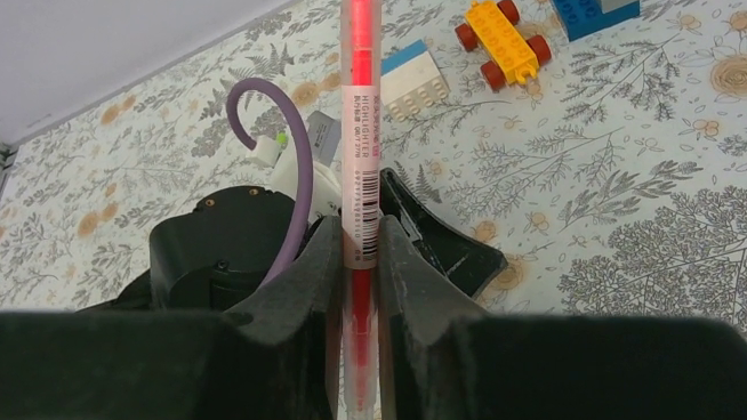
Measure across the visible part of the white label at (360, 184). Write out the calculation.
True size ≈ 4.7 cm
Edge pixels: (360, 86), (360, 268)
Apparent size = 268 - 86 = 182 px
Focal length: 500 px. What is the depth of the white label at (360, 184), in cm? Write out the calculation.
Depth = focal length × true size / apparent size = 500 × 4.7 / 182 = 12.9 cm
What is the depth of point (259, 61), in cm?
67.8
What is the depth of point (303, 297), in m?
0.085
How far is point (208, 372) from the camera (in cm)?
3.5
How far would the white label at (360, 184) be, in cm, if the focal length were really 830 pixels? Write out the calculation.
Depth = focal length × true size / apparent size = 830 × 4.7 / 182 = 21.4 cm
